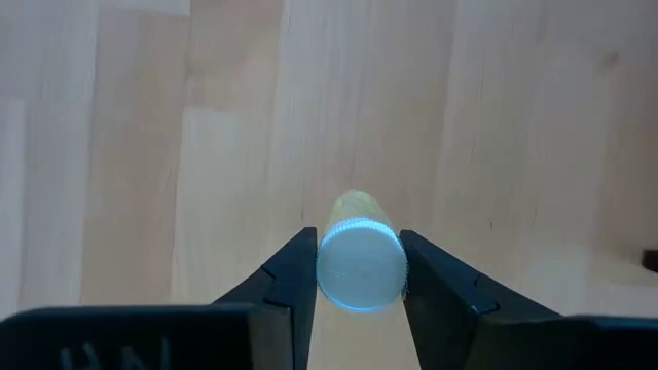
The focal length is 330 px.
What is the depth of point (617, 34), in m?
0.183
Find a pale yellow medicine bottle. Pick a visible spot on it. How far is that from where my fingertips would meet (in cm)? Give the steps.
Where the fingertips would meet: at (362, 246), depth ≈ 11.0 cm
Pale yellow medicine bottle: at (359, 256), depth ≈ 9.1 cm
Forward = object depth - fingertip depth = 9.1 - 11.0 = -1.9 cm
Right of the fingertips ≈ -0.3 cm
Down from the fingertips ≈ 0.0 cm
Distance = sqrt(forward^2 + right^2 + down^2) = sqrt((-1.9)^2 + (-0.3)^2 + 0.0^2) = 1.9 cm
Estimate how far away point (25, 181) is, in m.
0.177
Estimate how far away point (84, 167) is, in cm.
17.8
